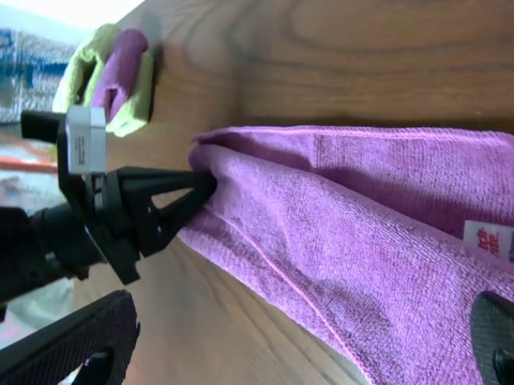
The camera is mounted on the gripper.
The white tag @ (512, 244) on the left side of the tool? no
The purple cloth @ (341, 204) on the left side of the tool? no
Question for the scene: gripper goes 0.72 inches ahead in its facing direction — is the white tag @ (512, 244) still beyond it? yes
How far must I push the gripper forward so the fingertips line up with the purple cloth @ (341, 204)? 0.093 meters
